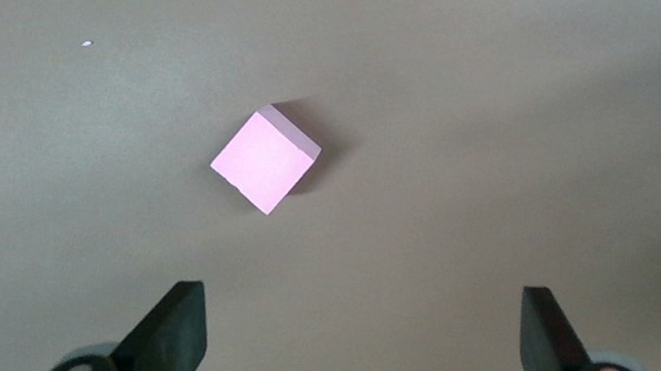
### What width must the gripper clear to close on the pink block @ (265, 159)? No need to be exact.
6 cm

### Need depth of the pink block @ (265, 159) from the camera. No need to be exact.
43 cm

